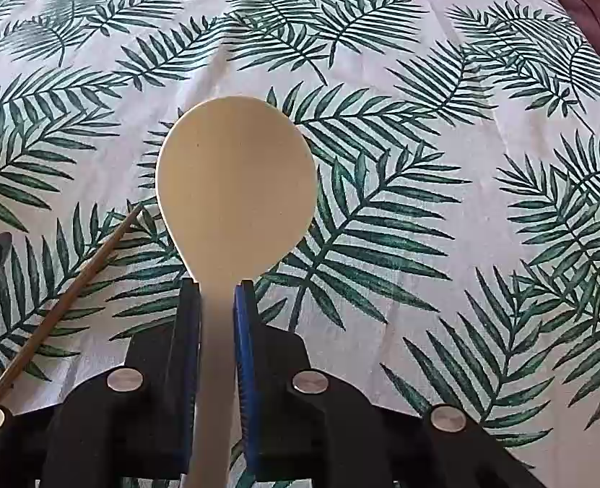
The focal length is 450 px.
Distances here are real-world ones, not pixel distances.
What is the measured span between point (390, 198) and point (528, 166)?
100mm

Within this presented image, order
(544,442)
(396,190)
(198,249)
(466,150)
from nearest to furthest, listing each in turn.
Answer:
(198,249) < (544,442) < (396,190) < (466,150)

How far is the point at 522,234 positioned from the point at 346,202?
0.322 feet

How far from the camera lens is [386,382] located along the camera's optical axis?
0.567 feet

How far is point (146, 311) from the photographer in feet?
0.60

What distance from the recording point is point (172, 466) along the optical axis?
0.230ft

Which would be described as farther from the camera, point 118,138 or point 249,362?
point 118,138

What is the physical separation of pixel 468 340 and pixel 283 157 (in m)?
0.12

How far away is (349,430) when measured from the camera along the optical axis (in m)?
0.07

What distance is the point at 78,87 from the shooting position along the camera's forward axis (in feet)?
0.89

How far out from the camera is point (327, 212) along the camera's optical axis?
22.0 centimetres

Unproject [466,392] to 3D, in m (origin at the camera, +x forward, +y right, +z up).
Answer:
(0.171, 0.071, -0.063)

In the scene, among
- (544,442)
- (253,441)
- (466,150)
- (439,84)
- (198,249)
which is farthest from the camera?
(439,84)

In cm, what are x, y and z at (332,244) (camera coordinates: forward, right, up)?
(21.0, 1.5, 0.0)

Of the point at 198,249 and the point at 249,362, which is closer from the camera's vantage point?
the point at 249,362

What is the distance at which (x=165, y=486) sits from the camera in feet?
0.47

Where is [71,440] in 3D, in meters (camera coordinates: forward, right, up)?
(0.061, -0.035, -0.034)

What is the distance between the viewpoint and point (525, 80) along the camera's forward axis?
0.30 metres

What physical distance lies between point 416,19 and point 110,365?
13.82 inches

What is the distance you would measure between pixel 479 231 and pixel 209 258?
147mm

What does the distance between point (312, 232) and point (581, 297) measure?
0.15 metres

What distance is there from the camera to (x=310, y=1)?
0.35 metres

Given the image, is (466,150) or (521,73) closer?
(466,150)
